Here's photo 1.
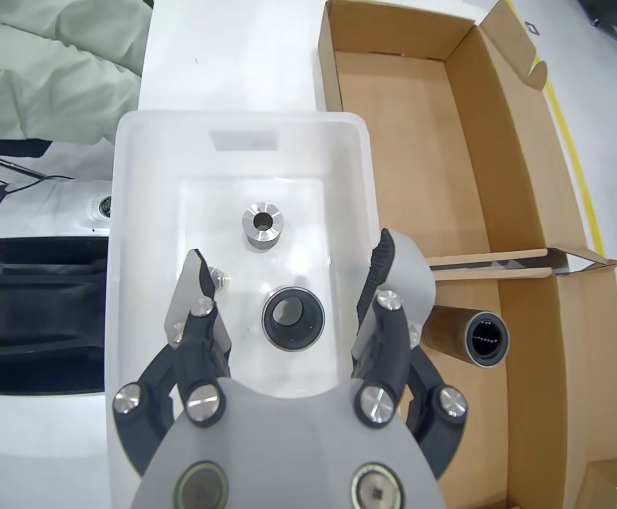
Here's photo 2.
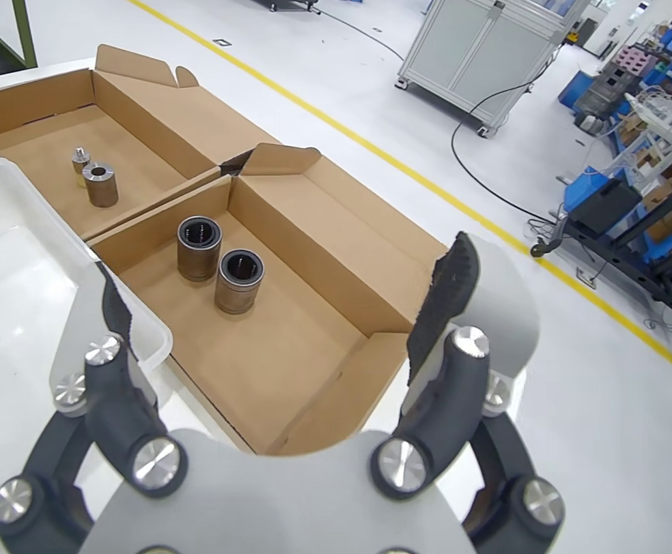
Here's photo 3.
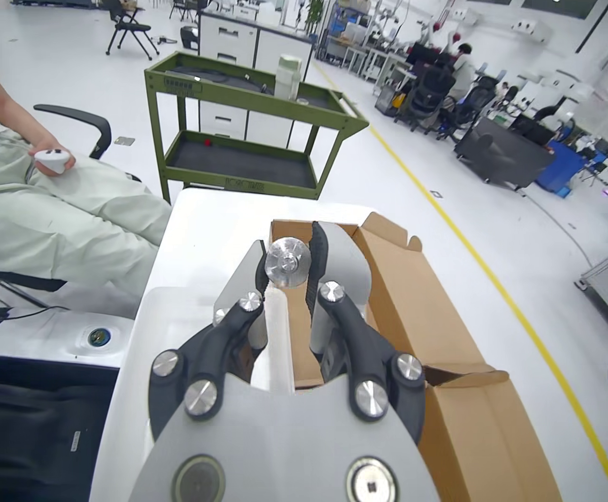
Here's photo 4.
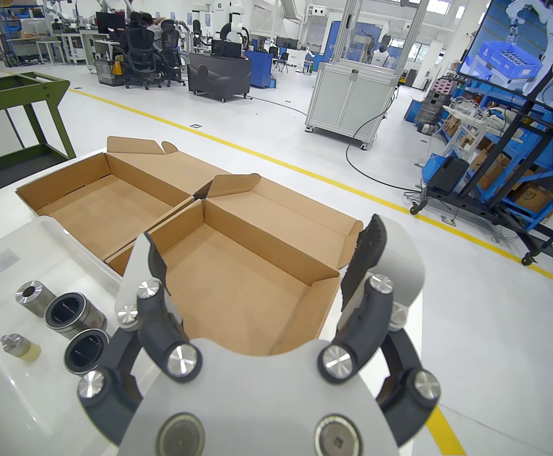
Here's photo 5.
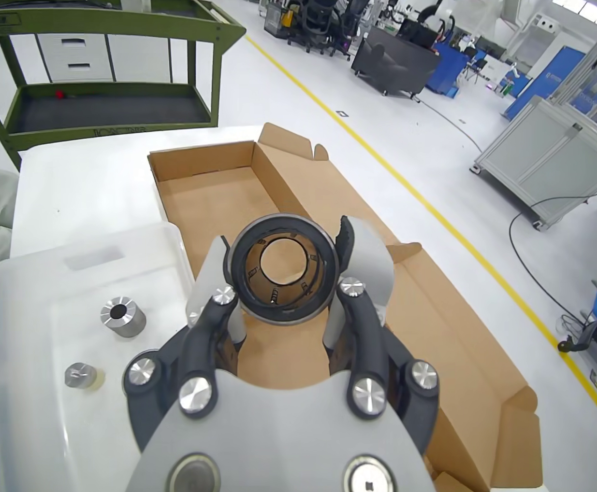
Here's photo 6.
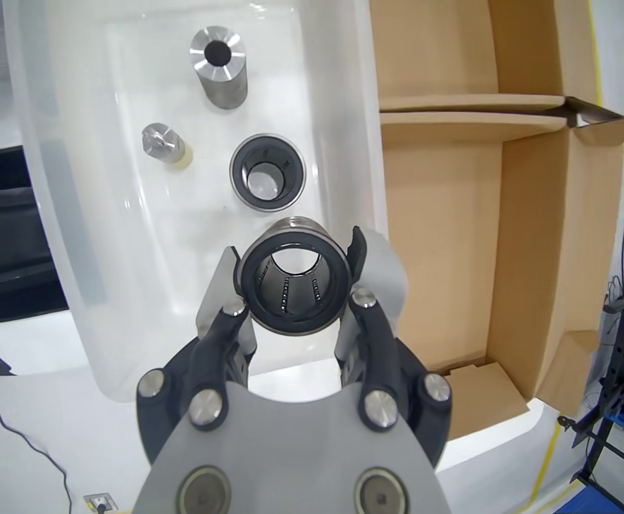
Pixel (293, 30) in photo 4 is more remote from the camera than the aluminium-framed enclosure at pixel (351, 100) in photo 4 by 366.2cm.
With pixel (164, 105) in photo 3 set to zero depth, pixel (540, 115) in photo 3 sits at 42.5cm.
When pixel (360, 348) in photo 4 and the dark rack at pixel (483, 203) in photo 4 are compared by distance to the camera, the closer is pixel (360, 348) in photo 4.
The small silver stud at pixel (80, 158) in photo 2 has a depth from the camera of 38.8cm.
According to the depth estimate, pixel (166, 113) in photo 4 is 269.7cm from the camera.
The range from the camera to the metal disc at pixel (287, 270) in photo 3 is 11.2cm.
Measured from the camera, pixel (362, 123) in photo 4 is 262.0cm away.
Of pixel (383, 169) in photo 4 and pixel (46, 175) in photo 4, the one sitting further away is pixel (383, 169) in photo 4.
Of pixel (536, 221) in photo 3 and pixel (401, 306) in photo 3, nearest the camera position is pixel (401, 306) in photo 3.
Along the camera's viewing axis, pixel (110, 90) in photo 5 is 83.8cm out.
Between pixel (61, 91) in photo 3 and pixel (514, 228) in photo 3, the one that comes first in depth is pixel (61, 91) in photo 3.
